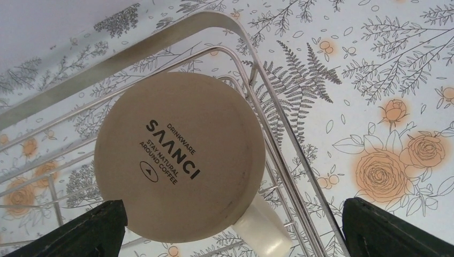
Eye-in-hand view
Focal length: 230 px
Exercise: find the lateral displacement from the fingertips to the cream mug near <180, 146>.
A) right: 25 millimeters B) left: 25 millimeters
B) left: 25 millimeters
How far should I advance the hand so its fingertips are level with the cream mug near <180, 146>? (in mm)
28 millimeters
